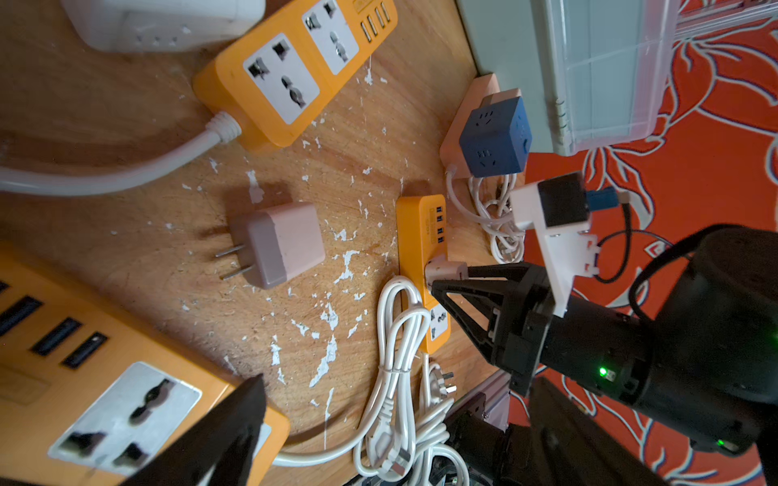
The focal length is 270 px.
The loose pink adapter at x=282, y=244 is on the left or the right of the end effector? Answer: left
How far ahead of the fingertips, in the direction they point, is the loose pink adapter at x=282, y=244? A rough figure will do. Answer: 3 inches
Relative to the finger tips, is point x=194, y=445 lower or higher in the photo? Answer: lower
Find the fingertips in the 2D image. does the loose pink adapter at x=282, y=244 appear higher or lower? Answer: higher
